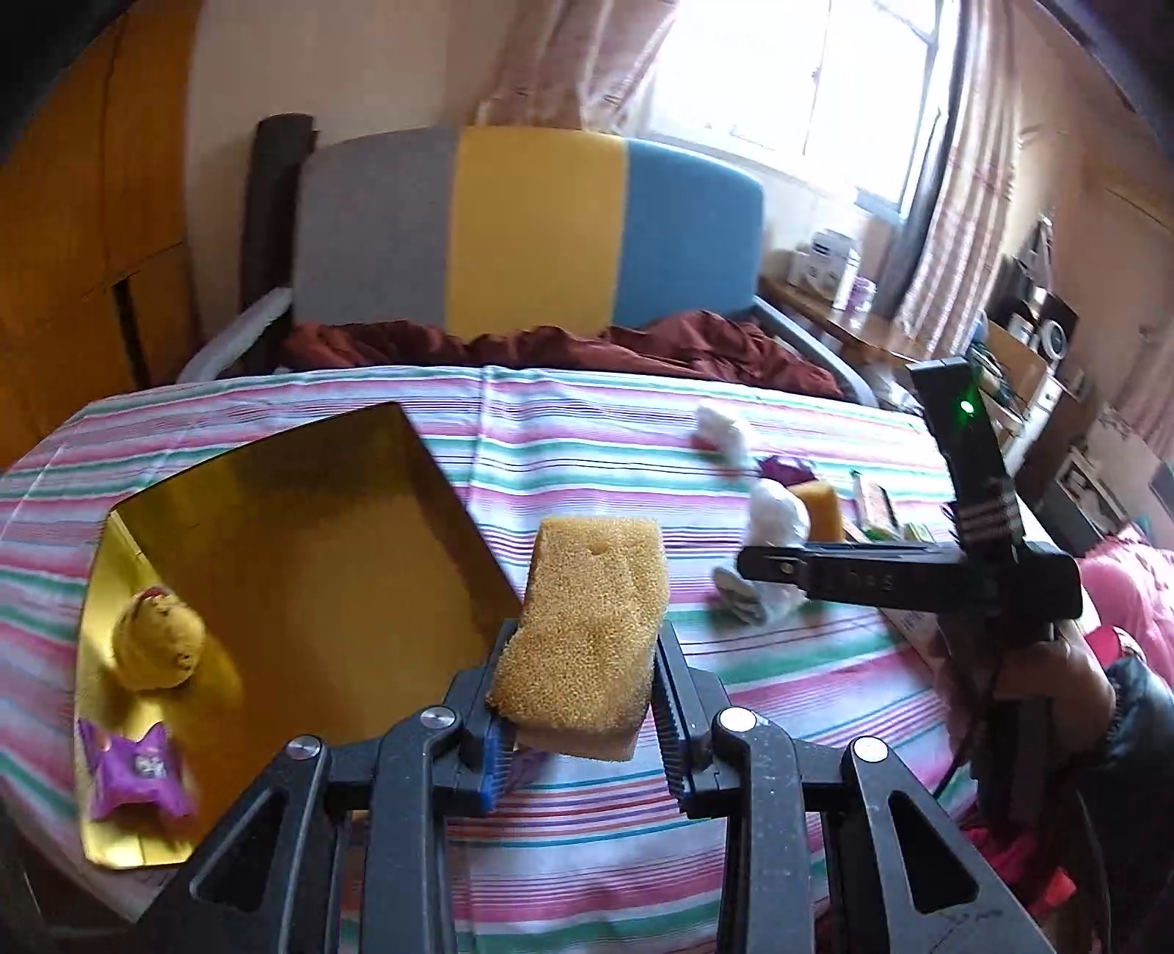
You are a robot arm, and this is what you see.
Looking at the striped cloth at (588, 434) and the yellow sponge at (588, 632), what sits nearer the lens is the yellow sponge.
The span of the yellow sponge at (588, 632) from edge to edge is 3 cm.
